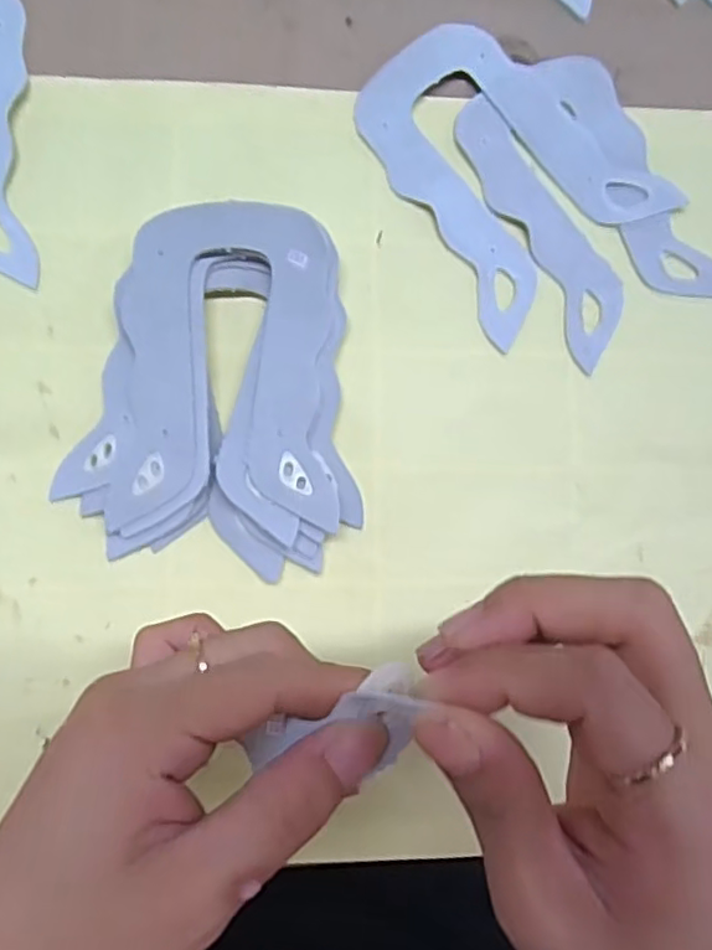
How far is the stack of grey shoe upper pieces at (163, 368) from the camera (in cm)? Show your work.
Opposite edges: (264, 203), (264, 580)
Actual size ~ 14.9 cm
Apparent size = 580 - 203 = 377 px
Focal length ~ 720 px
Distance from the camera = focal length * actual size / apparent size = 720 * 14.9 / 377 = 28.5 cm
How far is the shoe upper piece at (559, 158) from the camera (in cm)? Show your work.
Opposite edges: (359, 93), (533, 302)
Actual size ~ 11.6 cm
Apparent size = sqrt((533 - 359)**2 + (302 - 93)**2) = 272 px
Distance from the camera = focal length * actual size / apparent size = 720 * 11.6 / 272 = 30.7 cm
